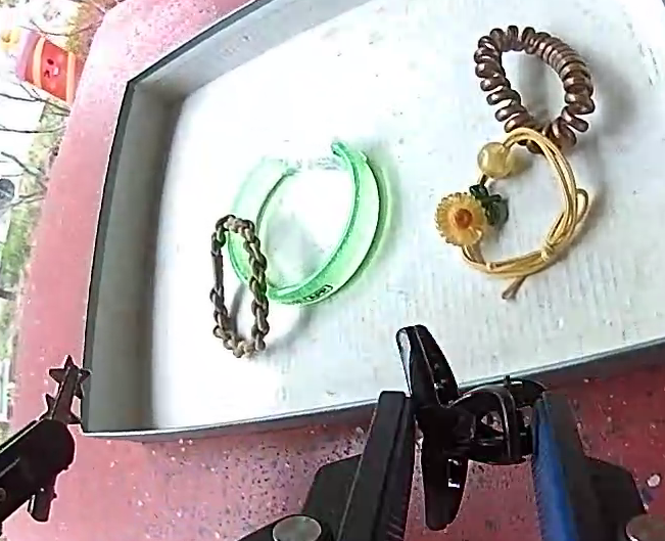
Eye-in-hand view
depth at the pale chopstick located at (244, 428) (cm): Not visible.
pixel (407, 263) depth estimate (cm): 24
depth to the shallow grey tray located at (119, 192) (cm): 34
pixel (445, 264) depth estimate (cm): 23
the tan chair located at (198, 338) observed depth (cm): Tan chair not found.
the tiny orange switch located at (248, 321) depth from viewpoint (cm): Not in frame.
